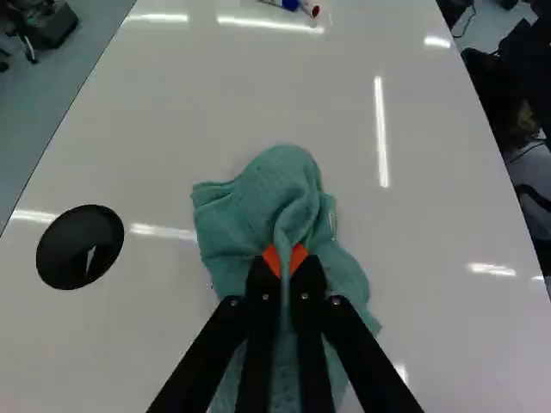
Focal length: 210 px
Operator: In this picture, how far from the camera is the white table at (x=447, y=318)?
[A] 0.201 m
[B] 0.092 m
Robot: A
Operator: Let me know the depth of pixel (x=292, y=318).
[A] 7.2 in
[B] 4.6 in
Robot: B
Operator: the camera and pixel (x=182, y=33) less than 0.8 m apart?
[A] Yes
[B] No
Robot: A
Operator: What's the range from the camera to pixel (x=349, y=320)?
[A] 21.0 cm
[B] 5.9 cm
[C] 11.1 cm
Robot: C
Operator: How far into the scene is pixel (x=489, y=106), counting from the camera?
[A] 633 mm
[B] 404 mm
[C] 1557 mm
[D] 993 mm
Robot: D
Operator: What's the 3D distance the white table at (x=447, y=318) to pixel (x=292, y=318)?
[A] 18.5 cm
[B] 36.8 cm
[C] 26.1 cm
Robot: A
